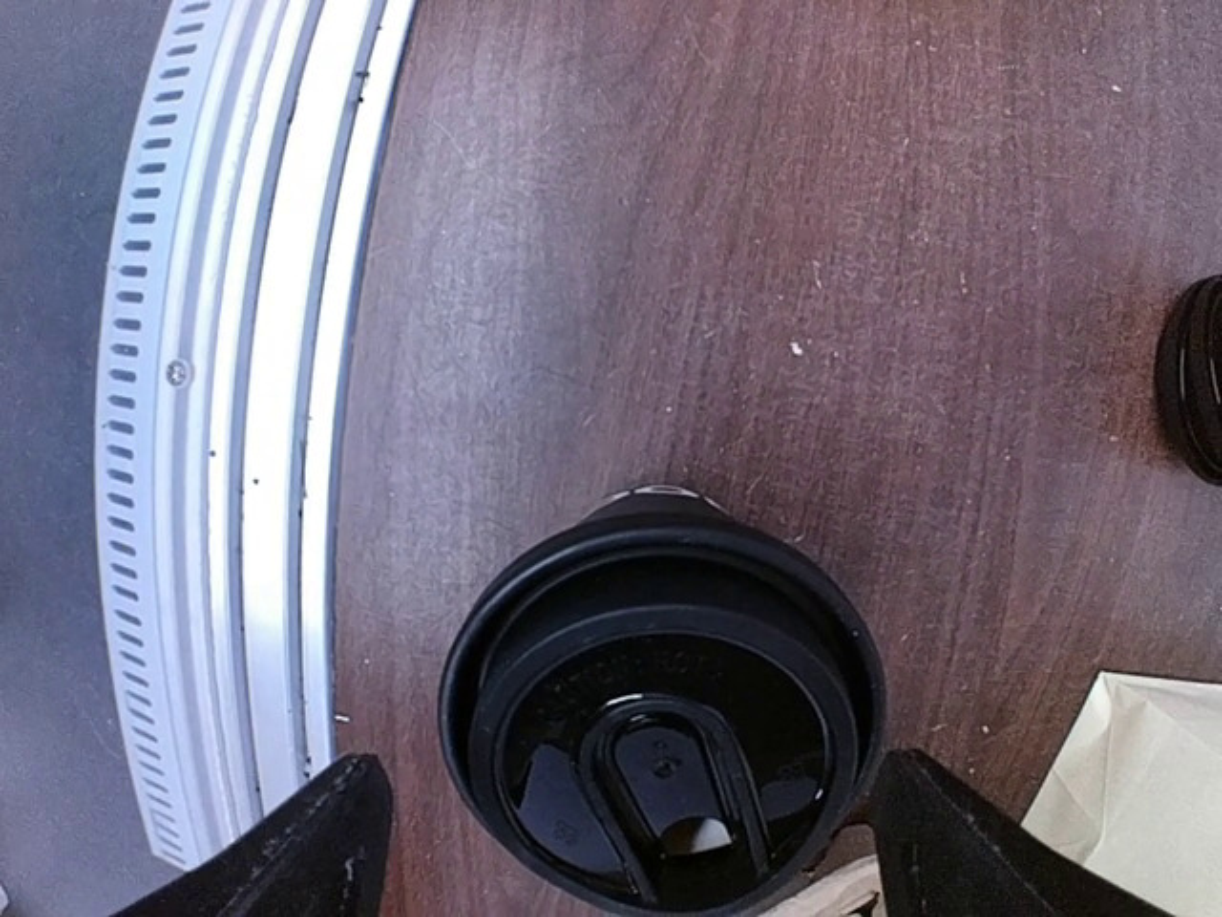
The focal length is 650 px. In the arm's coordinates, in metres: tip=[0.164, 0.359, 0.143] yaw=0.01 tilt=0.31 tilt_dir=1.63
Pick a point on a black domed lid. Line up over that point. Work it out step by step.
Black domed lid: at (663, 734)
Spot straight below the gripper: (631, 761)
Gap right in the image ≈ 0.005 m
Gap up in the image ≈ 0.006 m
Image right, in the arm's axes = (cos(yaw), sin(yaw)) = (cos(0.01), sin(0.01)) = (1.000, 0.010)
Image up, in the arm's axes = (-sin(yaw), cos(yaw)) = (-0.010, 1.000)
Move = gap right × image right + gap up × image up = 0.005 × (1.000, 0.010) + 0.006 × (-0.010, 1.000) = (0.005, 0.006) m
Target = tip + move = (0.164, 0.359) + (0.005, 0.006) = (0.169, 0.365) m
Distance to move = √(0.005² + 0.006²) = 0.008 m
Lined up before moving (within 0.02 m)? 0.008 < 0.02, so yes
